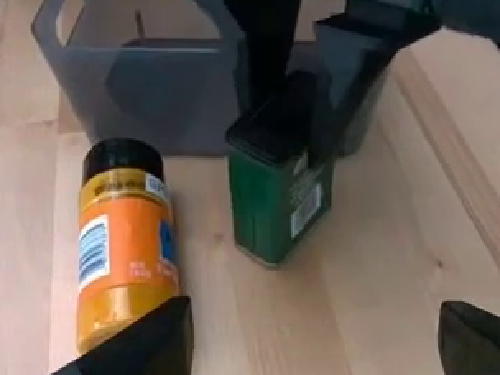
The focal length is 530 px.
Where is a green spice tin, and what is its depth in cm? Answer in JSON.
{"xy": [280, 212], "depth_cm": 25.3}
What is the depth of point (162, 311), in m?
0.097
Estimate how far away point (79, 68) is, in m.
0.288
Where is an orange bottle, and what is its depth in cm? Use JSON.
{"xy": [124, 252], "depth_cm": 24.0}
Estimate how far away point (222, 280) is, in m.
0.288
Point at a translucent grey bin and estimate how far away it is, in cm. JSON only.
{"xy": [135, 28], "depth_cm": 41.0}
